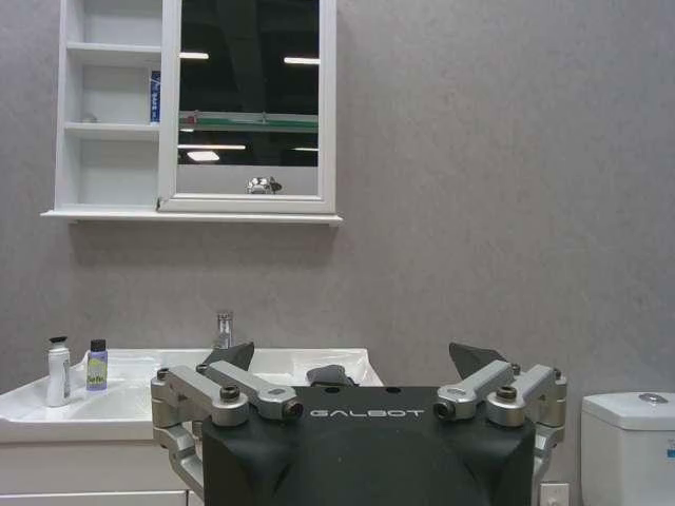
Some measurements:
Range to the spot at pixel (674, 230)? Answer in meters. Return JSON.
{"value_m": 1.270}
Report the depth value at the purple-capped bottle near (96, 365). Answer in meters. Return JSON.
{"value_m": 0.985}
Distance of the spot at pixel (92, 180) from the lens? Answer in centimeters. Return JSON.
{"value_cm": 116.5}
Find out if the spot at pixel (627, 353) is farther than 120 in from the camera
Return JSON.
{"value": false}
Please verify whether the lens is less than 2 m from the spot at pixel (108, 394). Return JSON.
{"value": true}
